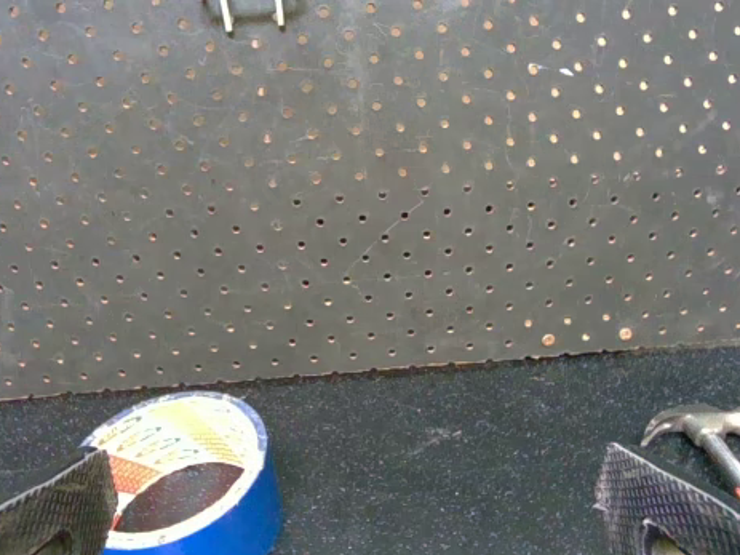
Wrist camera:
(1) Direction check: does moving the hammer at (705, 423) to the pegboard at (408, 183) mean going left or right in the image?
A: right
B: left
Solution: B
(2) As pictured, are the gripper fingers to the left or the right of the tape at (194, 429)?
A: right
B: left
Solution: A
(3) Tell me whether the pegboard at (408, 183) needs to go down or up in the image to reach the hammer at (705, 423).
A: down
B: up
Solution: A
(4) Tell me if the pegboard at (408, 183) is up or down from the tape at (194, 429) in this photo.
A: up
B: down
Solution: A
